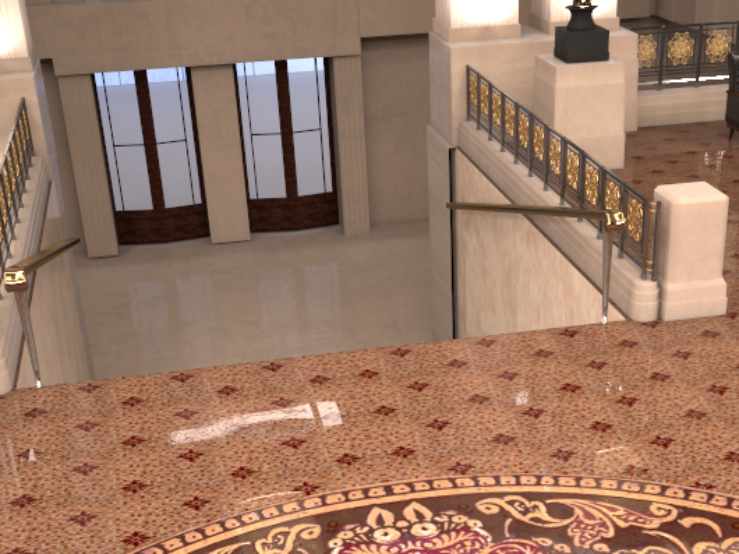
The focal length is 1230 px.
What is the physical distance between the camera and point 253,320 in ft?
55.2

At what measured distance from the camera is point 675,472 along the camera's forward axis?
6278mm

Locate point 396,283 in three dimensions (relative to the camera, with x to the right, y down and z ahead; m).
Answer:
(0.39, 0.11, 17.90)

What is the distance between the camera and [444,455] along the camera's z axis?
6.59 metres

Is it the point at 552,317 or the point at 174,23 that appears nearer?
the point at 552,317

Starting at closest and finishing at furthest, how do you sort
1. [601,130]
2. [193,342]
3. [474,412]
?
[474,412] → [601,130] → [193,342]

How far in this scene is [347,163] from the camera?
19.8 m

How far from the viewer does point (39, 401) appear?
7.52 m

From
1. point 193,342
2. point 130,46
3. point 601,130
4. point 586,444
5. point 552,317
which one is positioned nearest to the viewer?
point 586,444

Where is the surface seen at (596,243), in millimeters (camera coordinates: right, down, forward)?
(1643, -239, 9012)

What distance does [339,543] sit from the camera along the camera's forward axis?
229 inches

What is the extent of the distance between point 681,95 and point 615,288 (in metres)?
5.38

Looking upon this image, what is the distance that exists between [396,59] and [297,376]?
1291cm

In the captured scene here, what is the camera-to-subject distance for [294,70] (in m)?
19.6

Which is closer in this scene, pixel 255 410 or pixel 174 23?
pixel 255 410

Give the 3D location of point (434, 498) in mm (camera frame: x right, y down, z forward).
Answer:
(327, 1119, 6168)

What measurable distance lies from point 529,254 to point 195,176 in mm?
10316

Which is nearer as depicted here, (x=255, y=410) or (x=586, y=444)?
(x=586, y=444)

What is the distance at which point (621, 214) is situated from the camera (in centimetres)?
789

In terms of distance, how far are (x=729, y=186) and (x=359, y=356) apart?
4.78 metres

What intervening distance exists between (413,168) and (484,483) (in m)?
14.5

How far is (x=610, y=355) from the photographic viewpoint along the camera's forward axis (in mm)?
7747

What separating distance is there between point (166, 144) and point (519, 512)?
1448cm
